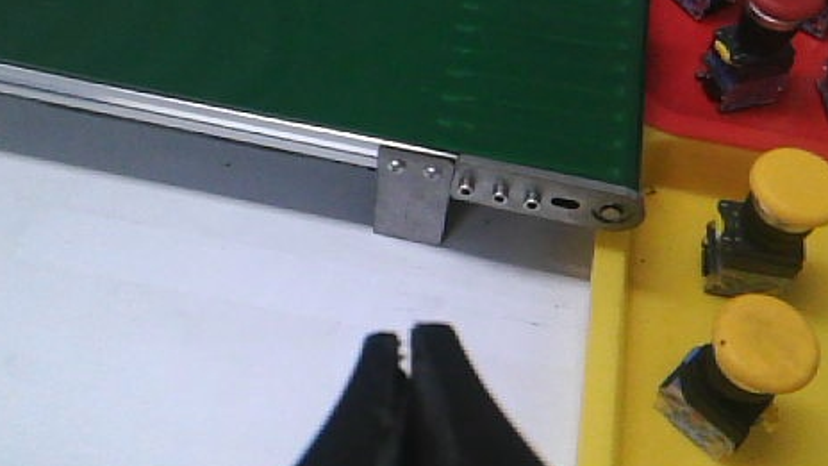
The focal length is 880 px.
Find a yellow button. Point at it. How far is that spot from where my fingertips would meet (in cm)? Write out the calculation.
Where the fingertips would meet: pixel (423, 399), depth ≈ 11.7 cm
Yellow button: pixel (766, 347), depth ≈ 31.9 cm
Forward = object depth - fingertip depth = 31.9 - 11.7 = 20.2 cm
Right of the fingertips ≈ 12.9 cm
Down from the fingertips ≈ 3.6 cm
Distance = √(forward² + right² + down²) = √(20.2² + 12.9² + 3.6²) = 24.2 cm
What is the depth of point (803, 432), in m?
0.38
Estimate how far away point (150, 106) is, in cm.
38.0
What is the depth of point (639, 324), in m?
0.41
